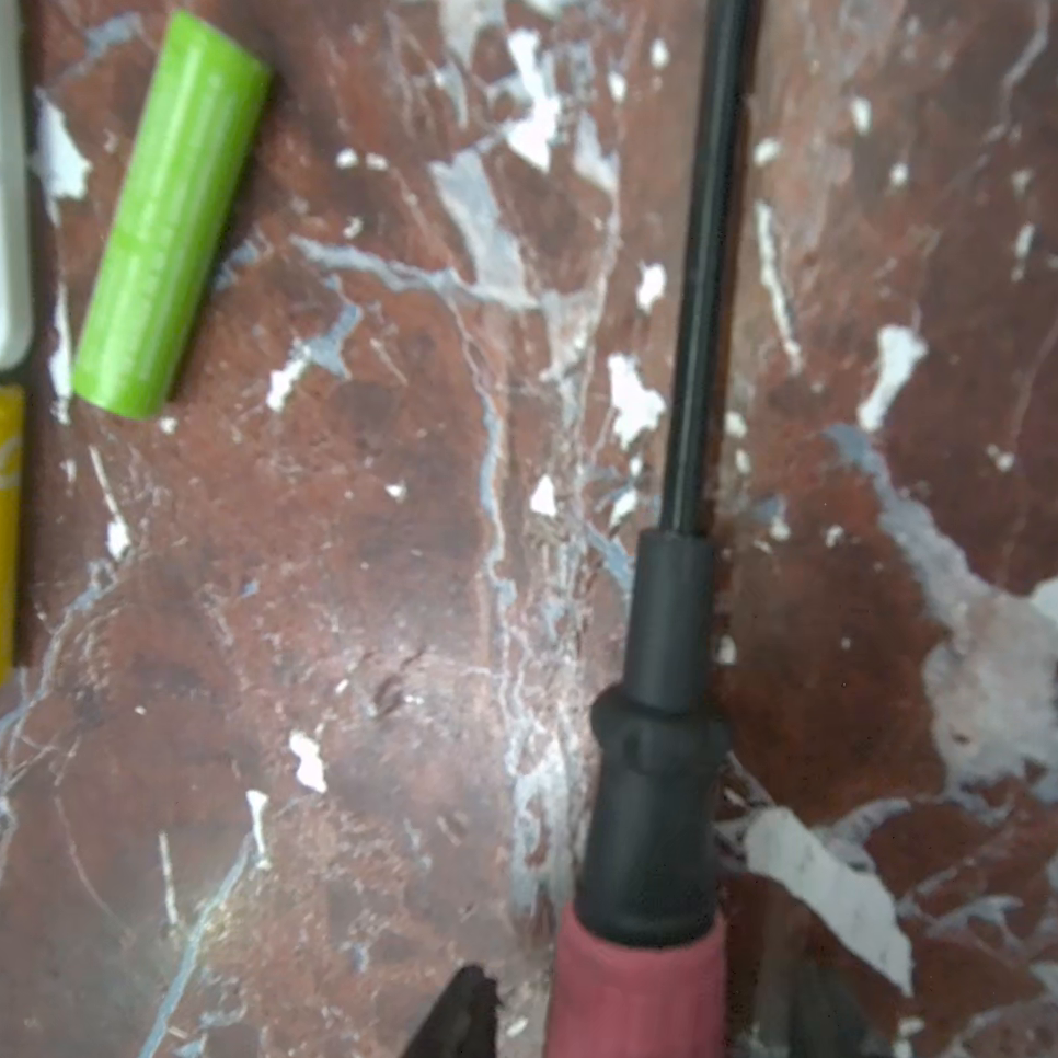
Facing the same way as the lens, would the green battery @ (206, 96) be off to your right or left?
Left.
Would pulling the green battery @ (206, 96) to the left bring it closer to the centre of the photo?
No.
